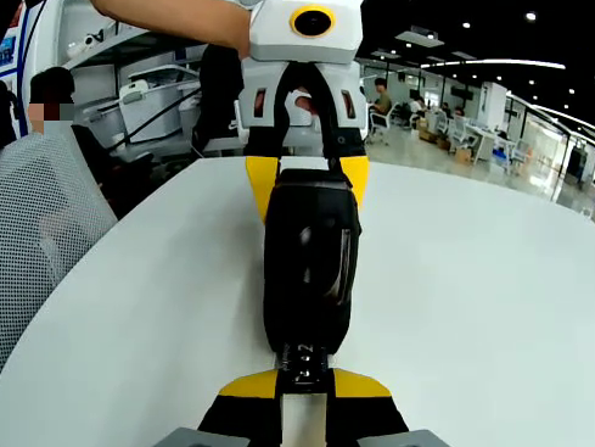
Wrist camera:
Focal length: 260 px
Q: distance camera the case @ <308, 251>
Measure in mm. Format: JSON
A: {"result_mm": 115}
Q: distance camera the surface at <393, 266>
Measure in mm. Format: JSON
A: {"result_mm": 207}
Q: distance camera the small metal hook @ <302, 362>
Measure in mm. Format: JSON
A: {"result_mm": 116}
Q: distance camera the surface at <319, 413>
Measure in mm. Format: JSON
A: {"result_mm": 104}
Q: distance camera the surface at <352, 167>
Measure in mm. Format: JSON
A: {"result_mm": 166}
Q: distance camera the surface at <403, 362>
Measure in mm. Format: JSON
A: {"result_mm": 127}
